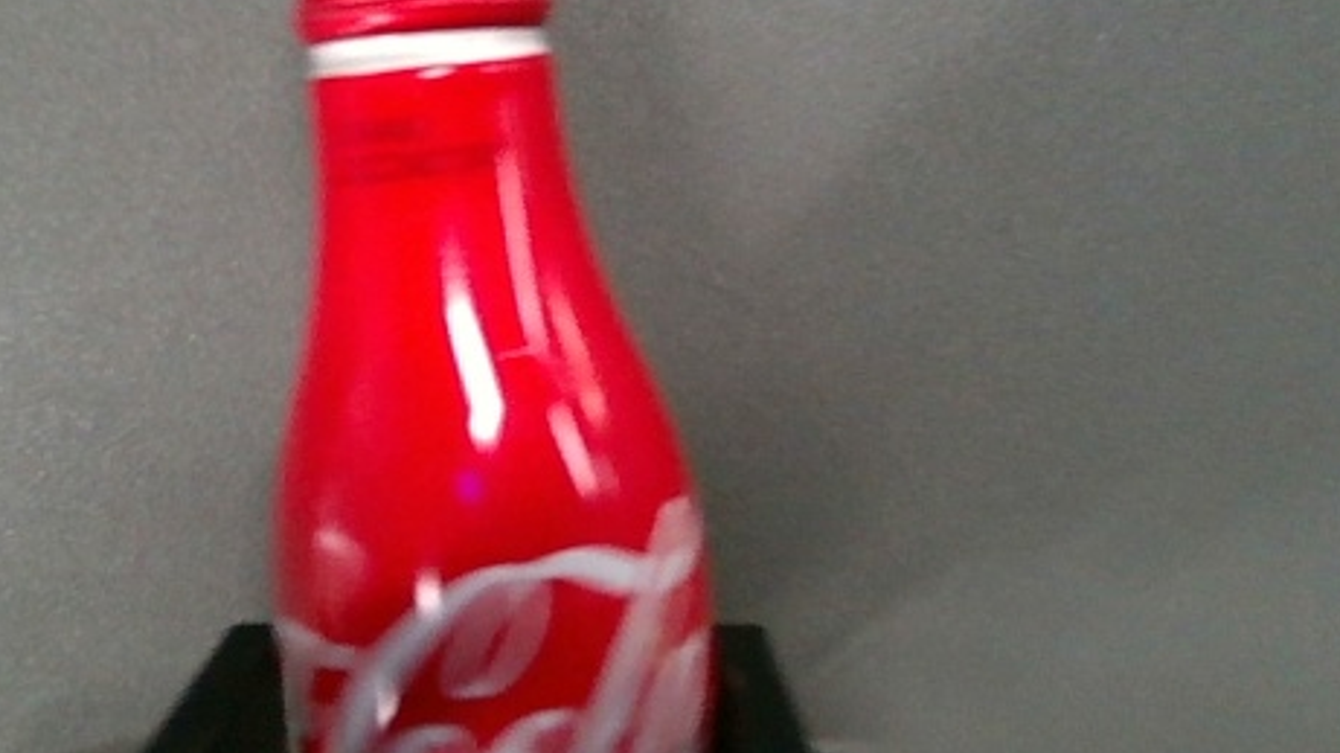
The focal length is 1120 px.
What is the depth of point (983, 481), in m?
0.166
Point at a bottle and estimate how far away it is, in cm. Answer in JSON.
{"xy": [492, 562], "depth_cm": 11.9}
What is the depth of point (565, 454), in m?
0.122
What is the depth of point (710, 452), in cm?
16.2
